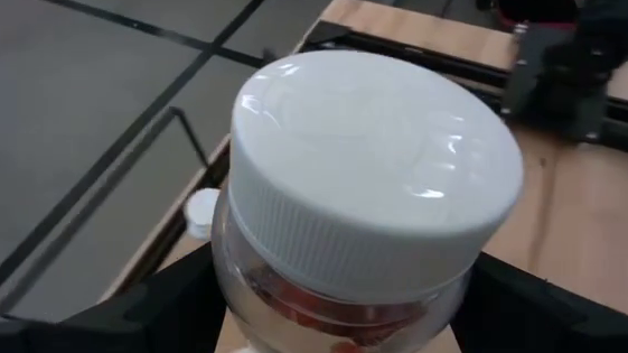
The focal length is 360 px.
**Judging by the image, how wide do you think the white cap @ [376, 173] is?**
4.7 cm

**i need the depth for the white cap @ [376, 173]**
6.0 cm

